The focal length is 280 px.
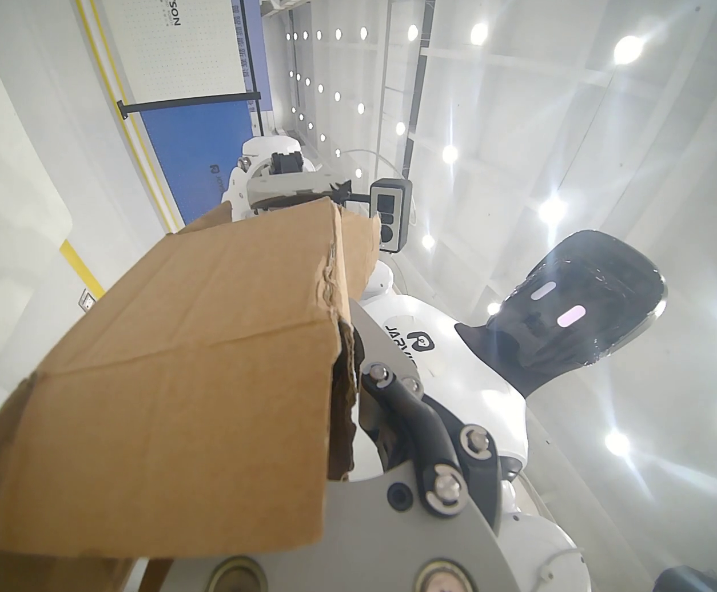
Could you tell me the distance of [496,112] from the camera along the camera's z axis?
152.94 inches

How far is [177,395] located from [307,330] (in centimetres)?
3.4

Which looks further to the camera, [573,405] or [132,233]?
[573,405]

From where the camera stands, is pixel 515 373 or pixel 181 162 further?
pixel 181 162

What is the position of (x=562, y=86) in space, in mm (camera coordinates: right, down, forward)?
(2367, -2418, 3087)

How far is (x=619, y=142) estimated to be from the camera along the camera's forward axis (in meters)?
2.773

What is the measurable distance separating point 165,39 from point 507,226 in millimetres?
4558

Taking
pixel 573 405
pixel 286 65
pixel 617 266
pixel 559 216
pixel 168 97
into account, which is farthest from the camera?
pixel 286 65

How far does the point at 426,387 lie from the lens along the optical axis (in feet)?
1.003

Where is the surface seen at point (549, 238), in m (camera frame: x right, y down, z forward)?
(2.509, -0.760, 3.644)

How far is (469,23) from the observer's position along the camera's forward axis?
3610mm

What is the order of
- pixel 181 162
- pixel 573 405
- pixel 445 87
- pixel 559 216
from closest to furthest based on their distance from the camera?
pixel 181 162, pixel 573 405, pixel 559 216, pixel 445 87

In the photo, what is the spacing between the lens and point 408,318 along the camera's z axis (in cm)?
37.9

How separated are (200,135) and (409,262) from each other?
4.627 metres

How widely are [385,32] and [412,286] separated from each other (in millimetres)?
4714

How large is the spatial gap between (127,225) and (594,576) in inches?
214.54

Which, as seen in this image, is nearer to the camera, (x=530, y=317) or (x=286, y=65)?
(x=530, y=317)

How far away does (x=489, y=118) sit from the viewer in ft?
13.150

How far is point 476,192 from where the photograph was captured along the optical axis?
4.567m

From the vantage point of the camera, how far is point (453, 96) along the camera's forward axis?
169.05 inches

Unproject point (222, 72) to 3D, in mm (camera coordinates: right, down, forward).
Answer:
(-1100, -1814, 2100)

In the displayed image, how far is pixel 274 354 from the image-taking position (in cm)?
6.4

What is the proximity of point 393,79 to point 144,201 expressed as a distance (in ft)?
16.024
